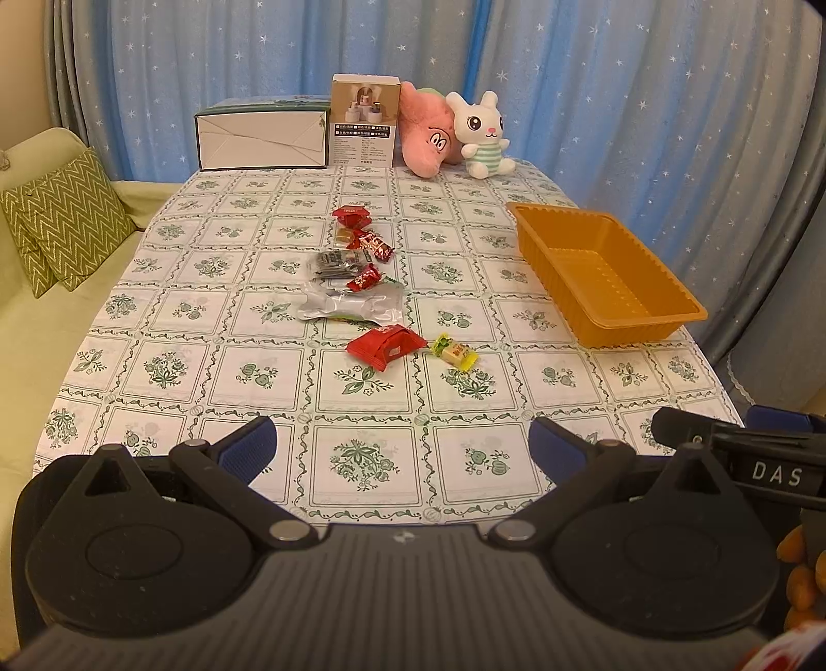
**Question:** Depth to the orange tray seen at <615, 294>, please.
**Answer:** 20.4 in

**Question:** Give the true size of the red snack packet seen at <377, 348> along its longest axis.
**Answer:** 2.3 in

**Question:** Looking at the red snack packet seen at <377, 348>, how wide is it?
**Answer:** 1.3 in

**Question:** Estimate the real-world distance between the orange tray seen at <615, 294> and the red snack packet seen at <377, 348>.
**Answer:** 15.0 in

